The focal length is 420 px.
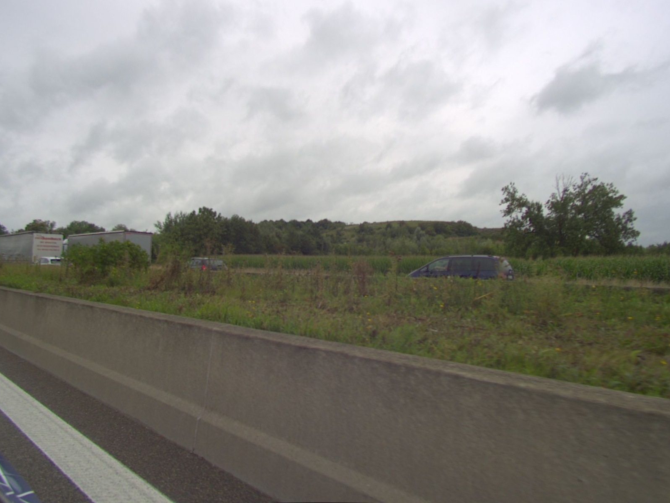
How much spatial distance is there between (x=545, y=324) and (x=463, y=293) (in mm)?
1588

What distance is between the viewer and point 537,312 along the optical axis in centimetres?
389

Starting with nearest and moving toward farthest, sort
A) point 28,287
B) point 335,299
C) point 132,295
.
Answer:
point 335,299
point 132,295
point 28,287

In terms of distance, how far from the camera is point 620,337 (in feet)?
10.1

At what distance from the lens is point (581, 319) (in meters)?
3.75

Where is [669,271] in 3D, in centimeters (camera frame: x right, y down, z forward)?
(2194, 129, 2811)

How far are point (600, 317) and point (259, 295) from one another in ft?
13.1

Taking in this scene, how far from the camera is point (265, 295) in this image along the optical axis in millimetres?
5748

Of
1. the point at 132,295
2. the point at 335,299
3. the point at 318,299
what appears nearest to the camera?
the point at 335,299

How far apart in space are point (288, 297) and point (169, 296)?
6.87ft

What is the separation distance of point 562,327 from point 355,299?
2.18m

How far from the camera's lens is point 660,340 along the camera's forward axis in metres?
2.87

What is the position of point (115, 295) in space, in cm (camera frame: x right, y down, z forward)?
(-342, 67, 641)

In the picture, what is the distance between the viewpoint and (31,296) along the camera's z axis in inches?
244

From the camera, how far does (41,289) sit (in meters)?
6.97

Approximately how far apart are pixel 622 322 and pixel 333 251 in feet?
11.9

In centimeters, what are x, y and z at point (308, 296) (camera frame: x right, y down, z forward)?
(-39, 64, 606)

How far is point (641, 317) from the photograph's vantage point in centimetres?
379

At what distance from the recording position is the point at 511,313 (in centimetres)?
388

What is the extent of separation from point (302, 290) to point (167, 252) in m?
2.94

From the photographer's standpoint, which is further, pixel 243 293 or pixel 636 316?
pixel 243 293

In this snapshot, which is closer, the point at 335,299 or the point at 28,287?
the point at 335,299

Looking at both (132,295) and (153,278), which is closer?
(132,295)
